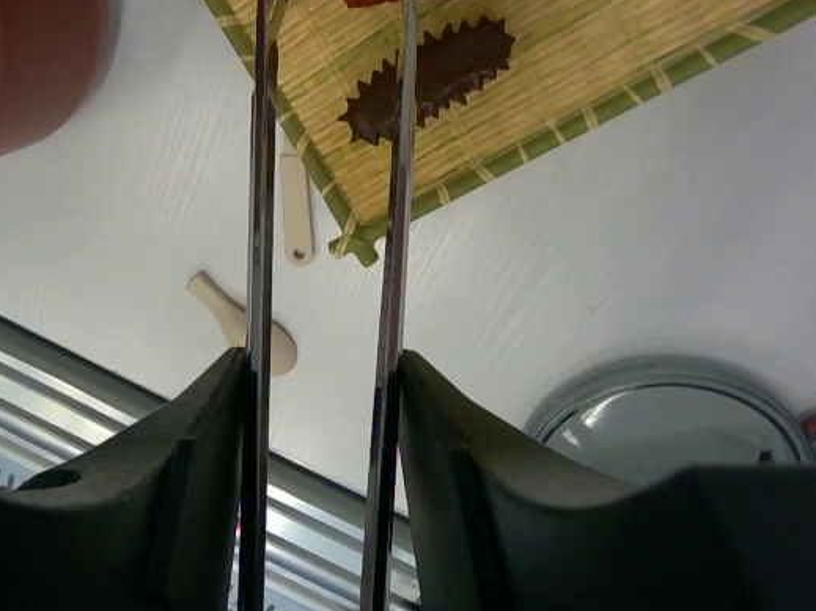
Q: You're trying to reach the food at (467, 58). Move left or right?
A: right
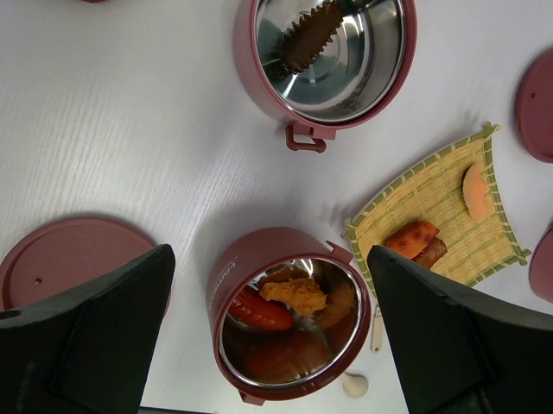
Q: You're trying to reach the red sausage at (257, 312). Move left or right?
A: left
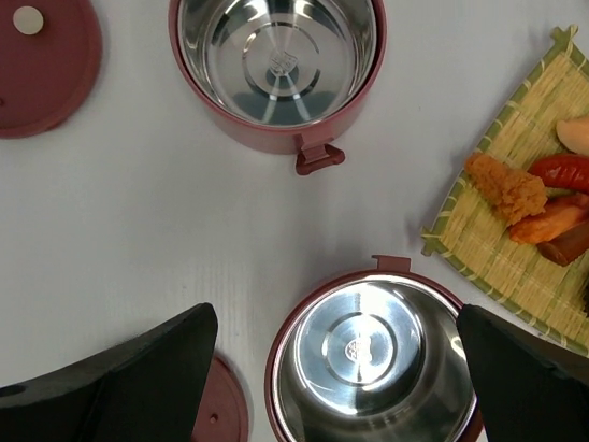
Q: You're trying to reach the food at (586, 174). Move left or right?
A: right
